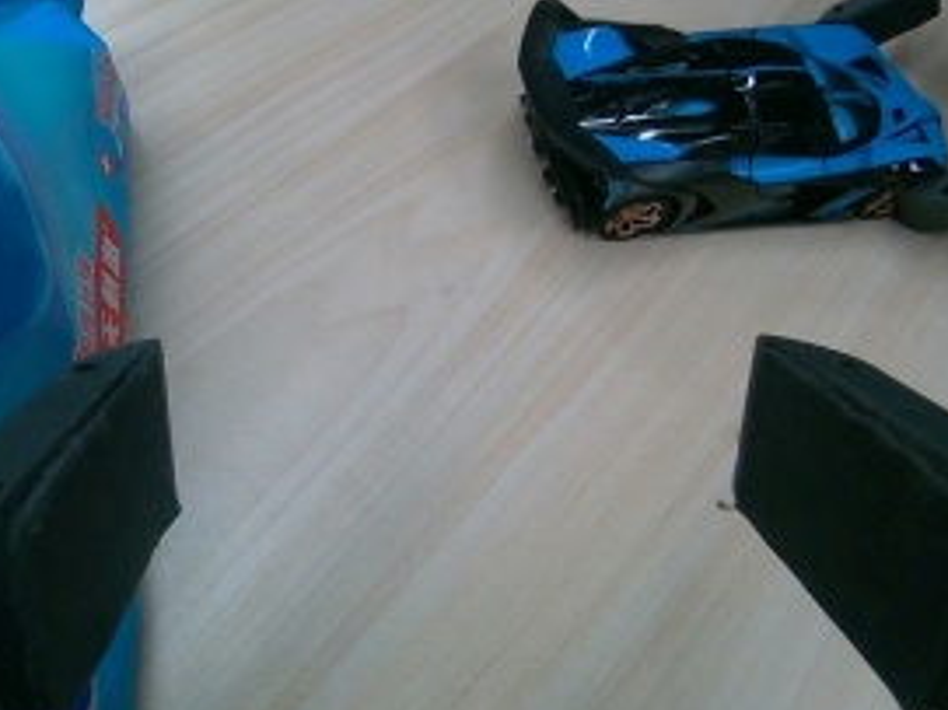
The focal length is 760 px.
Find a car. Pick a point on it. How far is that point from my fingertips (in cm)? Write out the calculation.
Where the fingertips would meet: at (450, 375), depth ≈ 11.2 cm
Car: at (708, 131), depth ≈ 21.5 cm
Forward = object depth - fingertip depth = 21.5 - 11.2 = 10.3 cm
Right of the fingertips ≈ 8.4 cm
Down from the fingertips ≈ -6.4 cm
Distance = √(forward² + right² + down²) = √(10.3² + 8.4² + (-6.4)²) = 14.8 cm
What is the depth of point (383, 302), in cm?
20.6
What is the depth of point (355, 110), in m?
0.238
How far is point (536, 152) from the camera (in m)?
0.232
